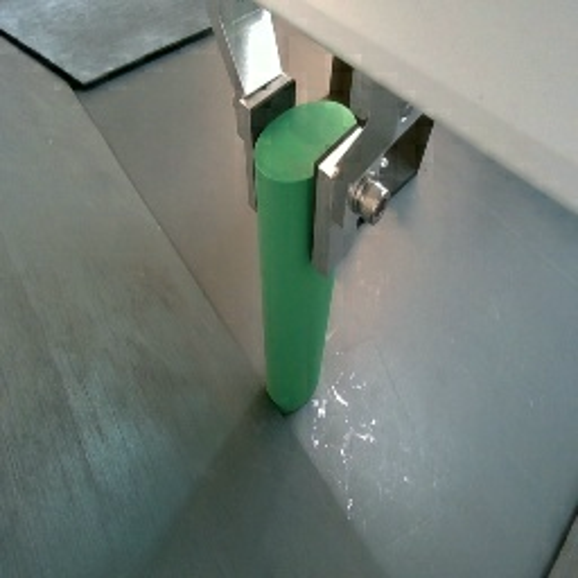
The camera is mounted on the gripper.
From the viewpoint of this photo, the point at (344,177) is 11 cm away.
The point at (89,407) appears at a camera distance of 15 cm.
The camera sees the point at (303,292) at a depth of 16 cm.
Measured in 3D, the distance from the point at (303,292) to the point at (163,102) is 31 cm.
